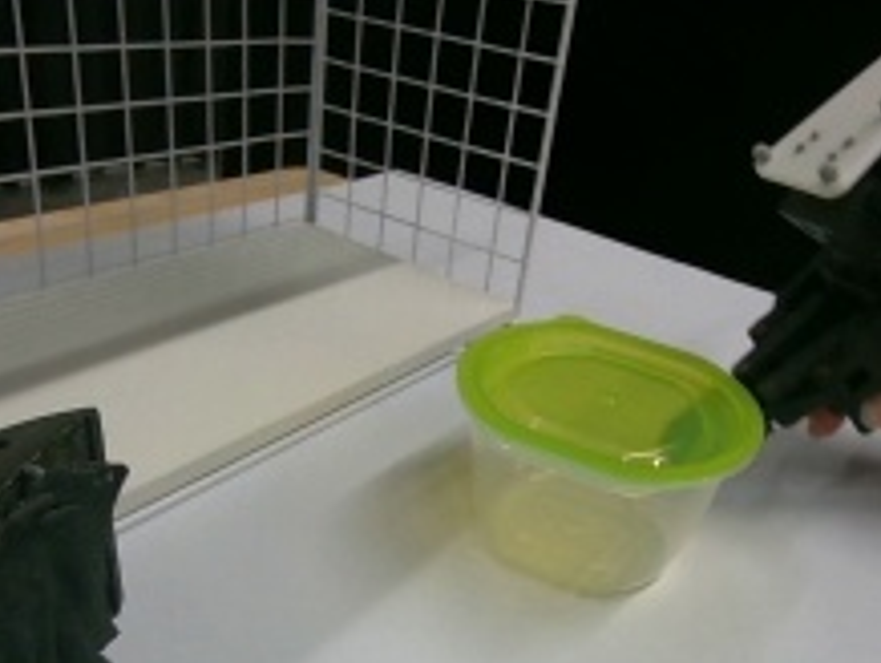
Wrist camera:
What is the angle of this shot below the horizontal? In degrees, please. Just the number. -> 24
